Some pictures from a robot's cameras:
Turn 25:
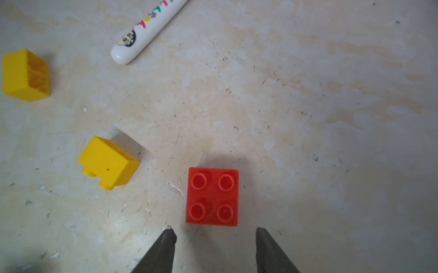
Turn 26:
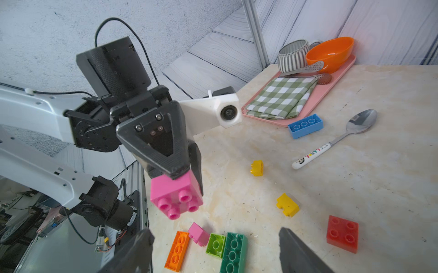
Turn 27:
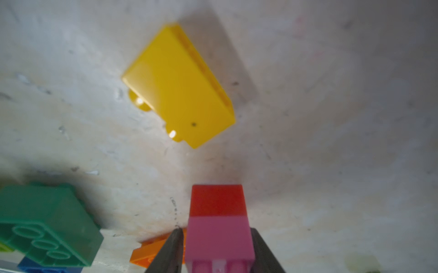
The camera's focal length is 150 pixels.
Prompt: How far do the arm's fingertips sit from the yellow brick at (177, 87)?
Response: ~8.3 centimeters

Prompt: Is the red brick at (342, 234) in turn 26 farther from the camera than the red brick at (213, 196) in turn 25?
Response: yes

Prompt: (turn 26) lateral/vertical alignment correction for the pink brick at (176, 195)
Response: left: 2.9 centimeters, up: 0.9 centimeters

